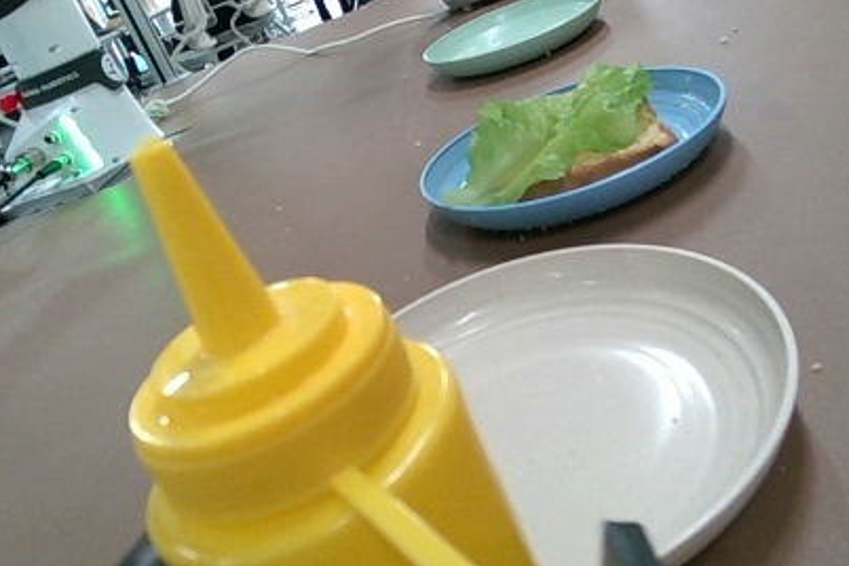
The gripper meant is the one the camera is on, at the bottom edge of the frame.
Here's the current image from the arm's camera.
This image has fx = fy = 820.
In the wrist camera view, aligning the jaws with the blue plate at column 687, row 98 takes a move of sixteen centimetres to the right and twelve centimetres up.
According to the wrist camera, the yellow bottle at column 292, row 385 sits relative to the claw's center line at five centimetres up.
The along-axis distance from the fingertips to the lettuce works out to thirty-four centimetres.
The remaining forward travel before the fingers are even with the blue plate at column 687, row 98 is thirty-eight centimetres.
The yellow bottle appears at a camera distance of ten centimetres.
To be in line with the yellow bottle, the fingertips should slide one centimetre to the left.
